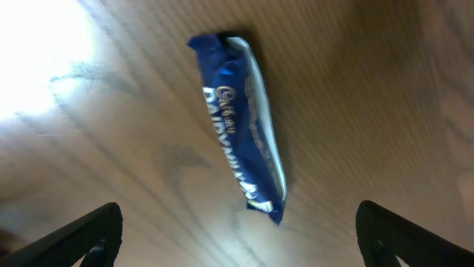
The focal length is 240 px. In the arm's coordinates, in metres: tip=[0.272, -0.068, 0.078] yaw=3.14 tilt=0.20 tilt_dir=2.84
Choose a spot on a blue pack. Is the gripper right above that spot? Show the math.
Blue pack: at (235, 97)
Going straight down, the gripper lands at: (210, 122)
Offset right in the picture ≈ 0.013 m
Offset up in the picture ≈ 0.026 m
Picture right, in the arm's axes = (cos(yaw), sin(yaw)) = (cos(3.14), sin(3.14)) = (-1.000, 0.002)
Picture up, in the arm's axes = (-sin(yaw), cos(yaw)) = (-0.002, -1.000)
Move = offset right * picture right + offset up * picture up = 0.013 * (-1.000, 0.002) + 0.026 * (-0.002, -1.000) = (-0.013, -0.026) m
Target = tip + move = (0.272, -0.068) + (-0.013, -0.026) = (0.259, -0.094) m
Distance to move = sqrt((-0.013)^2 + (-0.026)^2) = 0.029 m
Lined up (within 0.02 m)? 0.029 >= 0.02, so no
